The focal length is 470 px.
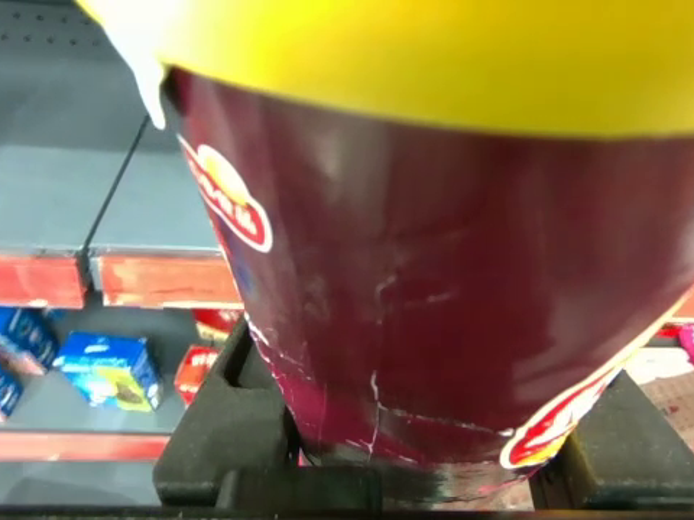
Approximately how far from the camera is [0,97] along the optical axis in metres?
0.50

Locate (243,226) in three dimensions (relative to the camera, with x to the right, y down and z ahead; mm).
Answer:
(-11, -4, 53)

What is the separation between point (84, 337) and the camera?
2.077ft

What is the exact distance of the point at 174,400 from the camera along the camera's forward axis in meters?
0.70

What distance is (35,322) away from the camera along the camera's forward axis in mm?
690

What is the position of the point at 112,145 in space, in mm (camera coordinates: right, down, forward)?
(-228, -112, 470)

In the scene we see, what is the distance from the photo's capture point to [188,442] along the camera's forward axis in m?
0.08

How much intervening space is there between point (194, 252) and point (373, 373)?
35.2 cm

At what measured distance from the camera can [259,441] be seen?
0.252 feet

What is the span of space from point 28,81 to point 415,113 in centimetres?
62.2

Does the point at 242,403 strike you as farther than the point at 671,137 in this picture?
Yes

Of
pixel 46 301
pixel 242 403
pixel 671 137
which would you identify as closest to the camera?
pixel 671 137

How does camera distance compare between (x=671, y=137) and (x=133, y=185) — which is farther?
(x=133, y=185)

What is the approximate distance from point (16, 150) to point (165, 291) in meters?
0.22

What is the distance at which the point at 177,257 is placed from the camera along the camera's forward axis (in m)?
0.38

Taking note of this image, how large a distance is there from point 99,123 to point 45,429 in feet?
1.49

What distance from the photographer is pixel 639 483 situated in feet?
0.22
